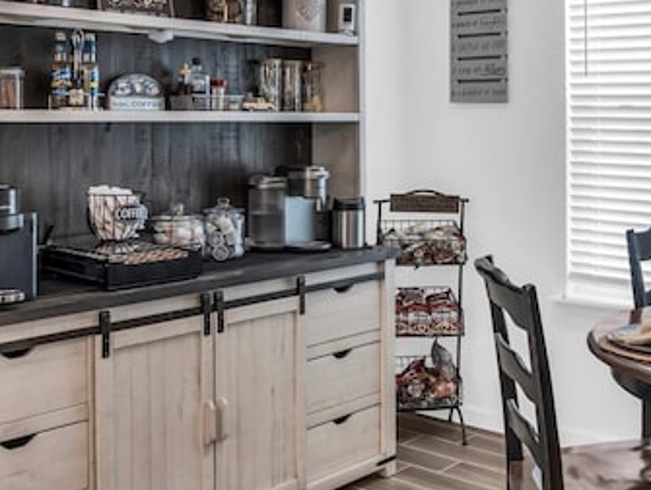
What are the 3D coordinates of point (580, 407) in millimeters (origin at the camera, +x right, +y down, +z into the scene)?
(1042, 665, 3962)

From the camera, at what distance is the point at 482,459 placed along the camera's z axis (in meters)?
3.87

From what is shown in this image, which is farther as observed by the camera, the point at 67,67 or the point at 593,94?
the point at 593,94

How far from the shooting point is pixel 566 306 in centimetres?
397

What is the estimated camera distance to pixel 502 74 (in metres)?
4.09

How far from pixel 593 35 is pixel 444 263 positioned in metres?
1.10

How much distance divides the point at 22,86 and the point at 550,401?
185cm

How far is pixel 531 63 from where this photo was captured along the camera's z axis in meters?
4.00

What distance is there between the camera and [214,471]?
3120mm

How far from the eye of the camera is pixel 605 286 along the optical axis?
12.8ft

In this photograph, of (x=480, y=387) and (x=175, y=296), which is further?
(x=480, y=387)

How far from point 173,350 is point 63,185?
70 cm

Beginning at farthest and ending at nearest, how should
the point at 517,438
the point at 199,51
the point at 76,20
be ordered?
the point at 199,51 > the point at 76,20 > the point at 517,438

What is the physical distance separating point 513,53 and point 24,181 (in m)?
2.04

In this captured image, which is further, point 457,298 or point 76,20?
point 457,298

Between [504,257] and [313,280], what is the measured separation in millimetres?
1132

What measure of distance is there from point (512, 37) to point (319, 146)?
37.2 inches

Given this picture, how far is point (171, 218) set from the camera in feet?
10.8

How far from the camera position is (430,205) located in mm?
4106

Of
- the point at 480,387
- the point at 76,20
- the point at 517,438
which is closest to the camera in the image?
the point at 517,438

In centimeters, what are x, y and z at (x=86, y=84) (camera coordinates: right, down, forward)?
(-73, -50, 308)

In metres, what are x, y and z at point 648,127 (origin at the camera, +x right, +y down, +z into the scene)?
(1.25, -0.46, 3.71)

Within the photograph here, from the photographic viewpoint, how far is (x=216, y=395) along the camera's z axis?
3.10 meters
